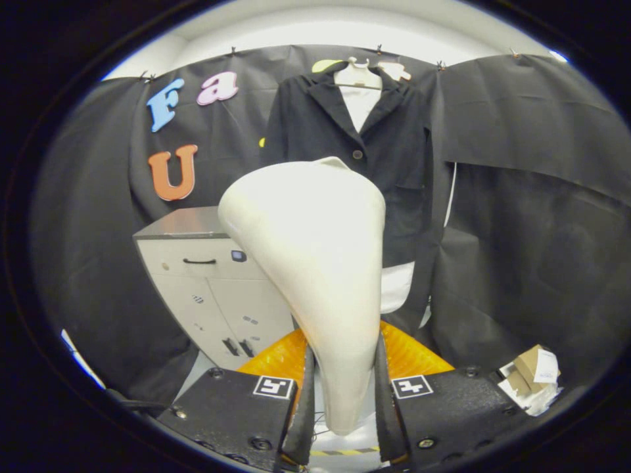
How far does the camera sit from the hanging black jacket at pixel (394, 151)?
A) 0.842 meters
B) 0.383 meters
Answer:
B
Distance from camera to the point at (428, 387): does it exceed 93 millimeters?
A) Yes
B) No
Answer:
B
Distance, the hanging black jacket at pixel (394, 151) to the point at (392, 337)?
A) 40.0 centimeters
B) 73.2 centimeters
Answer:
A
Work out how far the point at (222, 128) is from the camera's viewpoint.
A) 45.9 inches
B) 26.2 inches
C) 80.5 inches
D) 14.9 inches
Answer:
B
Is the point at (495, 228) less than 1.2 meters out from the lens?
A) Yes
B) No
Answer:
A
